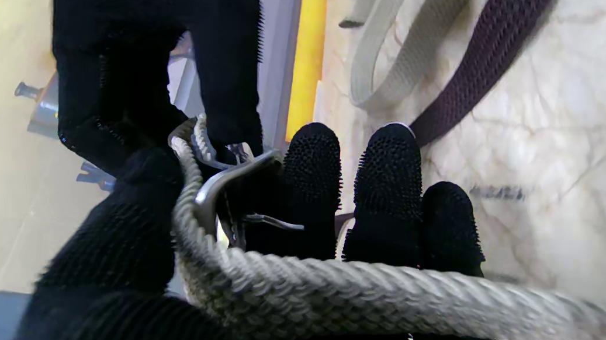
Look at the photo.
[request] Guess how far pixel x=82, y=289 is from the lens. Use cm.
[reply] 5.4 cm
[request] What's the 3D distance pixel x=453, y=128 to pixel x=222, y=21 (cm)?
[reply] 21.4 cm
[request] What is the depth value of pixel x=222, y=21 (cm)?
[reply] 10.7 cm
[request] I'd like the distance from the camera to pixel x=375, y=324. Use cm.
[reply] 7.8 cm
